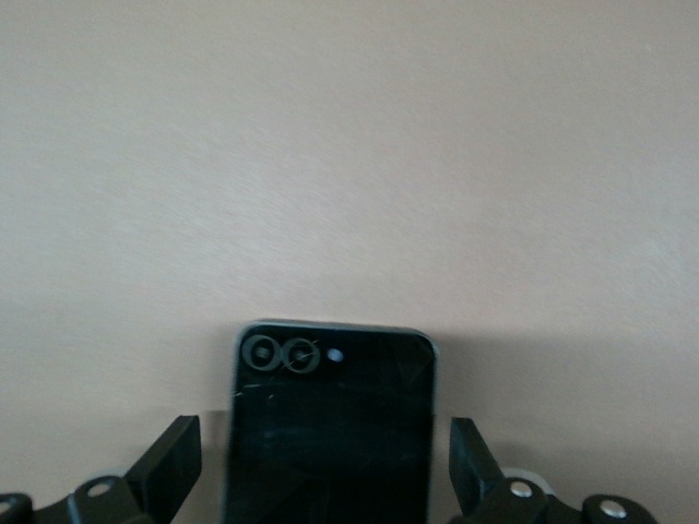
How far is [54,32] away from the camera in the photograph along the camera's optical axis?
16.5 centimetres

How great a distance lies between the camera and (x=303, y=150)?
0.165m

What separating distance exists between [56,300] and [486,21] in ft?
0.657

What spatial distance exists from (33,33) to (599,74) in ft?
0.731

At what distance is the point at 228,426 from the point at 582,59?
0.634ft

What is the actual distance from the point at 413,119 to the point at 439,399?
0.108 m

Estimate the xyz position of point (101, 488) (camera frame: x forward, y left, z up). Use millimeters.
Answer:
(104, 62, -55)

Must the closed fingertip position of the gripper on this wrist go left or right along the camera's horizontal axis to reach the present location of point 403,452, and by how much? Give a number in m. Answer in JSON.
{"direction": "right", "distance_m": 0.027}

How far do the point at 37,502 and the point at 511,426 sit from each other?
0.180 metres

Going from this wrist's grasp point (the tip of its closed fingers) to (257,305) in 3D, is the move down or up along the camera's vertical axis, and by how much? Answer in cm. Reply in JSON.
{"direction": "up", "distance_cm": 4.8}

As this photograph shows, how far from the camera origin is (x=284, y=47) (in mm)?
166

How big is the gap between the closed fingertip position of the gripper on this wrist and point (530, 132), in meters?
0.140

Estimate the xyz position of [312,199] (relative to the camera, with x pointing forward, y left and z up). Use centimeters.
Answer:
(16.4, 1.5, 2.6)

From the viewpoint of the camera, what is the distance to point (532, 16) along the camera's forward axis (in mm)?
166

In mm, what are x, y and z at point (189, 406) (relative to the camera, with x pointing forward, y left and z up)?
(161, 62, -53)

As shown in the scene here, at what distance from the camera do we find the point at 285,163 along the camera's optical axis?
0.164 m

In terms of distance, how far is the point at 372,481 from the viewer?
14.1 cm

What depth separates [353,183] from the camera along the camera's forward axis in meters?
0.164

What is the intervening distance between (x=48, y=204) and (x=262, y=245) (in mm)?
85

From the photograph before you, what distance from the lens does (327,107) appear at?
0.165 meters

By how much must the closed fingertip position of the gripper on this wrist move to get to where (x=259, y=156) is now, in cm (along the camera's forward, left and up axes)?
(0.0, 2.6, 10.5)

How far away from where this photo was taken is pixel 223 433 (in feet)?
0.527
